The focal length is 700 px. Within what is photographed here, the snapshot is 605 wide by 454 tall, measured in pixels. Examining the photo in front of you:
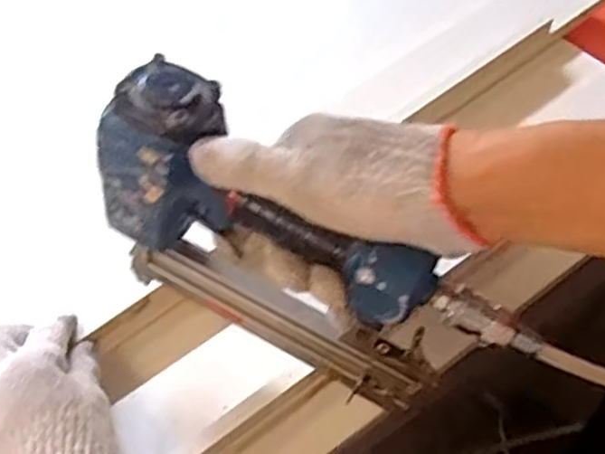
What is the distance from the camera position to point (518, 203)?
0.340 meters

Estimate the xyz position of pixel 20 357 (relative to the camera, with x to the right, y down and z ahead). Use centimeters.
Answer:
(-17.5, 8.1, 43.1)

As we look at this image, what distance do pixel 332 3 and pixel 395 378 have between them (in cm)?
61.8

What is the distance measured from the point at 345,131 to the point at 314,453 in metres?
0.236

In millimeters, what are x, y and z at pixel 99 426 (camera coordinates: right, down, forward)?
(-124, 123, 428)

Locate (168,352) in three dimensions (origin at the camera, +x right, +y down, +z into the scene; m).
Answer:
(-0.105, 0.098, 0.548)

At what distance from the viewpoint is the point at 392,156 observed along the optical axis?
1.143 feet

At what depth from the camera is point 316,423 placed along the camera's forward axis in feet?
1.611

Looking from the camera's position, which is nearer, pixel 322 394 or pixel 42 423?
pixel 42 423

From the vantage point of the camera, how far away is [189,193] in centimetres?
39.9

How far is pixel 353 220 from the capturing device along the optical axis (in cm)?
35.3

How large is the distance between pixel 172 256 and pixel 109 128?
0.376 feet

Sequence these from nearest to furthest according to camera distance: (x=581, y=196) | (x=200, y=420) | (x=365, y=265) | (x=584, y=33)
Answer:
(x=581, y=196)
(x=365, y=265)
(x=200, y=420)
(x=584, y=33)

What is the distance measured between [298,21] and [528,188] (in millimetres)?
668

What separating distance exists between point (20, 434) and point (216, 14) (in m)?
0.688

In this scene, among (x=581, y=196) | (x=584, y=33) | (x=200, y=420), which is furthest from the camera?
(x=584, y=33)

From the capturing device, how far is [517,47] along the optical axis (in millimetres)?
715

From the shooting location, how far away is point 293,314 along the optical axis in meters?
0.452

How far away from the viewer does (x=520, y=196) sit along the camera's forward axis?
1.107 ft

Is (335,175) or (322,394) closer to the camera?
(335,175)

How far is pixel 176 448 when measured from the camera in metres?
0.470

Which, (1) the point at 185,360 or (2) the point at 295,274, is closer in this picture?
(2) the point at 295,274

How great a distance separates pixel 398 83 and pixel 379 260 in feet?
1.653
